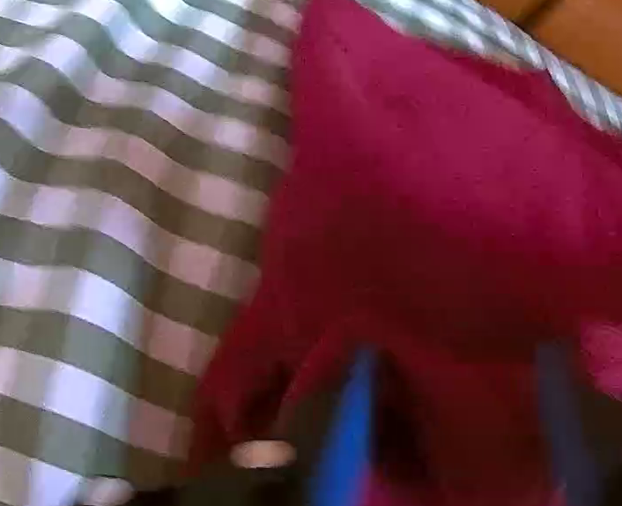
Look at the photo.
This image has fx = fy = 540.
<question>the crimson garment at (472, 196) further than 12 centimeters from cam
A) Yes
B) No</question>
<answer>A</answer>
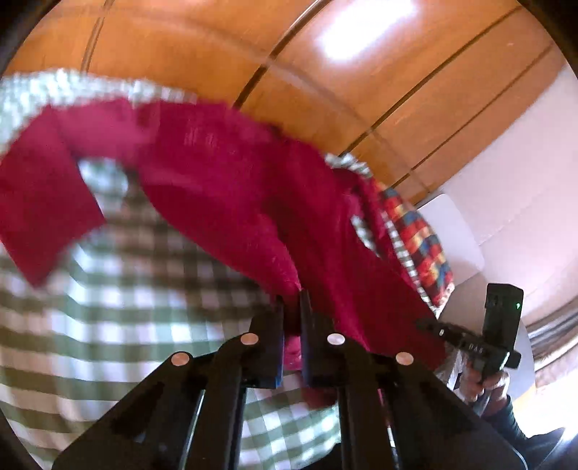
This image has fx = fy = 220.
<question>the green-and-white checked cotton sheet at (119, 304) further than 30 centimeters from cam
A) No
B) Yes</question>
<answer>A</answer>
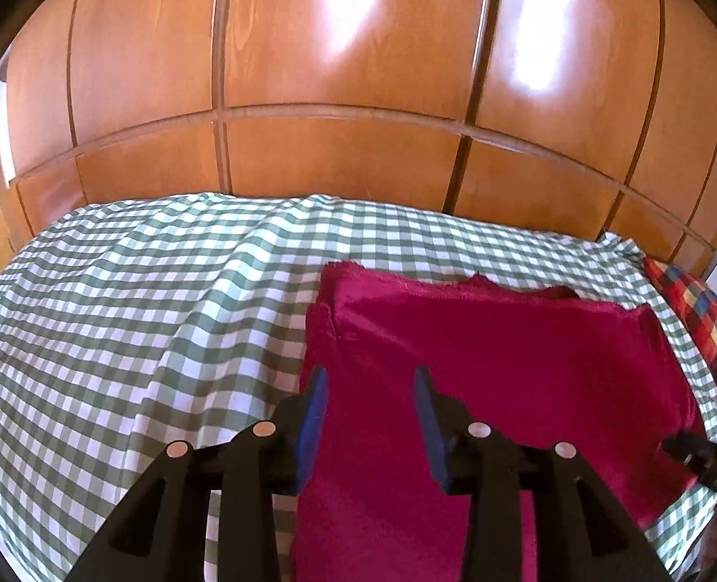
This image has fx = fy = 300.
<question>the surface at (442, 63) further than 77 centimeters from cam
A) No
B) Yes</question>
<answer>A</answer>
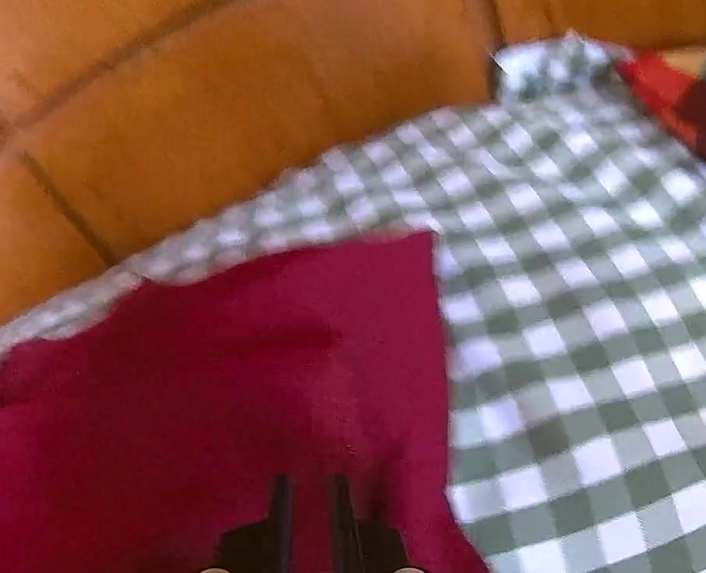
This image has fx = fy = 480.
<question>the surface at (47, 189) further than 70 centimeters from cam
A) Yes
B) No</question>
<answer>B</answer>
